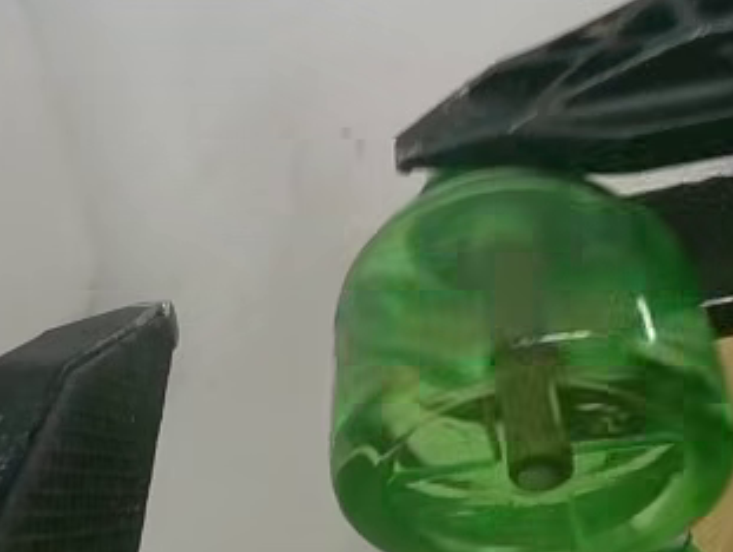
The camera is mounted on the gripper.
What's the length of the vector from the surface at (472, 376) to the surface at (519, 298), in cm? 1.0
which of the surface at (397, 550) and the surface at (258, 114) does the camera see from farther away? surface at (258, 114)
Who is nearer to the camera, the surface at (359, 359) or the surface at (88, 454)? surface at (88, 454)
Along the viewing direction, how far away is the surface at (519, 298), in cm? 10.1
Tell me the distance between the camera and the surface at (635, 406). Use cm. 9.9
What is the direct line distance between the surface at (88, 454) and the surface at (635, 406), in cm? 5.6
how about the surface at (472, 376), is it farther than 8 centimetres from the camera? Yes
